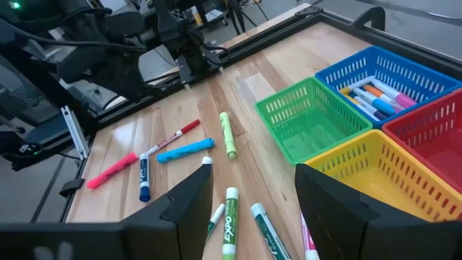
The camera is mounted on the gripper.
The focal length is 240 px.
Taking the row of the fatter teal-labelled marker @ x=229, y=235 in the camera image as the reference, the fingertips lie above it.
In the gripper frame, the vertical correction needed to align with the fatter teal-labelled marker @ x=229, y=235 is 0.172 meters down.
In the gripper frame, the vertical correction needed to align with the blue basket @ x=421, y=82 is 0.006 meters up.
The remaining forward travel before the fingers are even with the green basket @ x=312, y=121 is 0.284 meters.
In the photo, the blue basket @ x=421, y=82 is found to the right of the gripper.
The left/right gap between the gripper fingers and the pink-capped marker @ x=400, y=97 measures 0.237 meters to the right.
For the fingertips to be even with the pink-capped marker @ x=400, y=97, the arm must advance 0.244 meters.
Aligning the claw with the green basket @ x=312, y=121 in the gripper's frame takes 0.126 meters to the right and 0.069 meters down.
